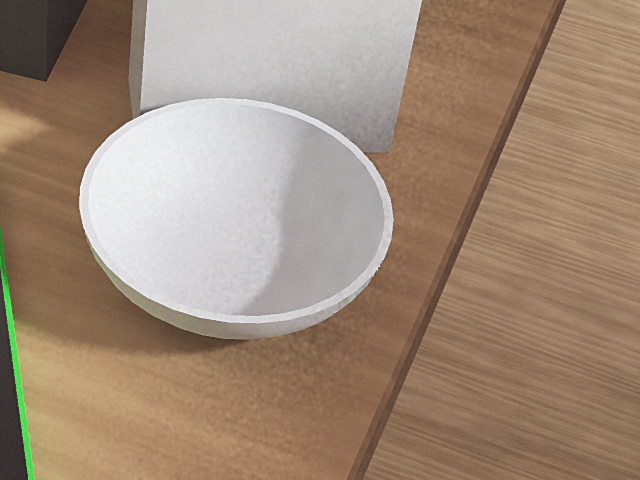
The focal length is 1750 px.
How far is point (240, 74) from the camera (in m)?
0.621
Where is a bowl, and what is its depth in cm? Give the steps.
Position in the image: (235, 217)
Edges: (80, 211), (392, 226)
Size in the image = √((392 - 80)² + (226 - 211)²) = 312 px
Actual size ≈ 10.4 cm
Depth = focal length × actual size / size in the image = 1750 × 10.4 / 312 = 58.3 cm
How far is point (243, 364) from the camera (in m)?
0.581
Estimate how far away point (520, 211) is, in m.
1.570
